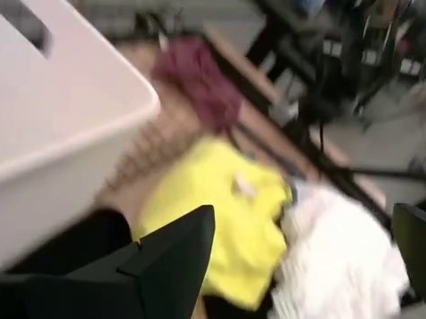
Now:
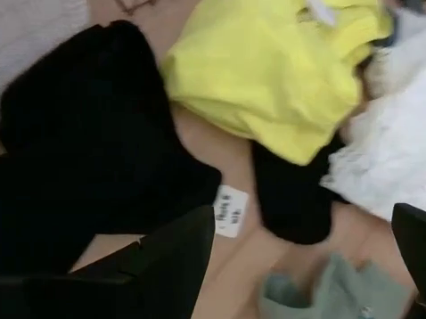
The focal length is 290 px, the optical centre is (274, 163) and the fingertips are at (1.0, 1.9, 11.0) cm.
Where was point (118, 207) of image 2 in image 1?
out of view
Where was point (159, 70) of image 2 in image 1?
[130, 240]
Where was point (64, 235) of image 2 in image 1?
out of view
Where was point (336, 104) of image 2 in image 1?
[271, 251]
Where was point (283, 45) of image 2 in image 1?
[229, 214]
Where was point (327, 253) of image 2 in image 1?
out of view
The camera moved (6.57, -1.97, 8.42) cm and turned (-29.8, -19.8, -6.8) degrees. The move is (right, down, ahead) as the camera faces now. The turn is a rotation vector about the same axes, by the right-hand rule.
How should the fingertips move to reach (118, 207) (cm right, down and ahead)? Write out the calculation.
Match in image 1: out of view, so can't triangulate
Estimated depth ≈ 24.6 cm
Right of the camera ≈ -13.4 cm
Down from the camera ≈ 3.8 cm
From the fingertips = (right, down, depth) - fingertips = (-13.4, 3.8, 24.6) - (1.0, 1.9, 11.0) = (-14.4, 1.9, 13.6) cm
Is that point where the fingertips would close? no
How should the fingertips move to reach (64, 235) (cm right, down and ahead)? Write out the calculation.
Match in image 1: out of view, so can't triangulate
Estimated depth ≈ 23.2 cm
Right of the camera ≈ -17.1 cm
Down from the camera ≈ 5.9 cm
From the fingertips = (right, down, depth) - fingertips = (-17.1, 5.9, 23.2) - (1.0, 1.9, 11.0) = (-18.1, 4.0, 12.2) cm
Is that point where the fingertips would close? no
